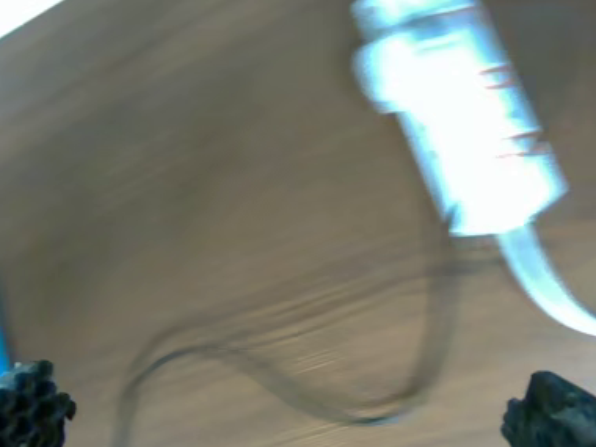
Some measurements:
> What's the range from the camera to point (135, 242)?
45.9 cm
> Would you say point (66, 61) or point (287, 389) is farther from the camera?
point (66, 61)
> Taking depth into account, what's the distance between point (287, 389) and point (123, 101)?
31.3 cm
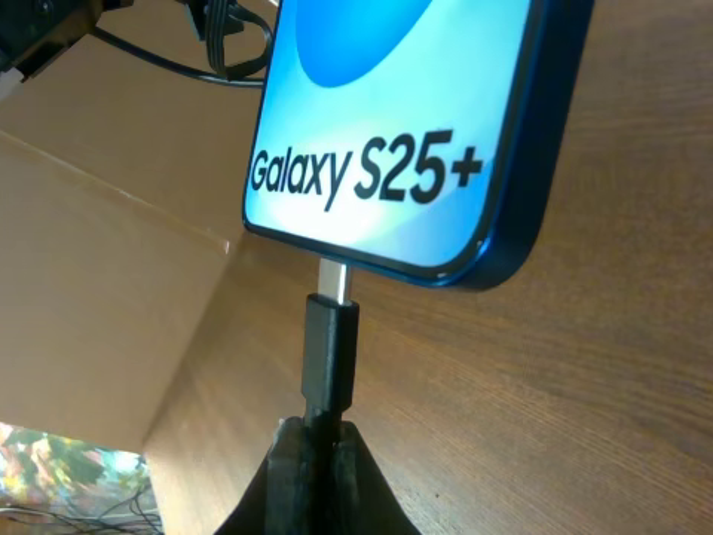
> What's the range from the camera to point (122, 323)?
75.9 cm
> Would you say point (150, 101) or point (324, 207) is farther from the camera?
point (150, 101)
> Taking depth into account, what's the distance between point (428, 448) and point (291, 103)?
30.9 cm
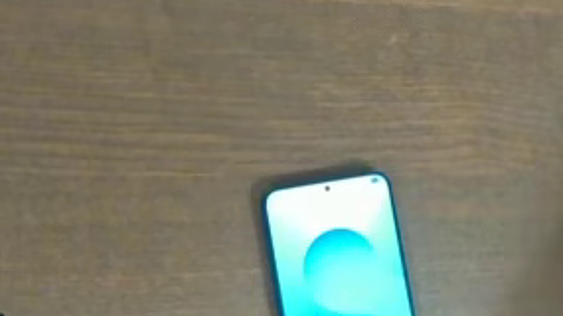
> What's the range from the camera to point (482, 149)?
39.5 cm
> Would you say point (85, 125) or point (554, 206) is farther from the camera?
point (554, 206)
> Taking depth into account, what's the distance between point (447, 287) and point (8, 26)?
28.4 cm
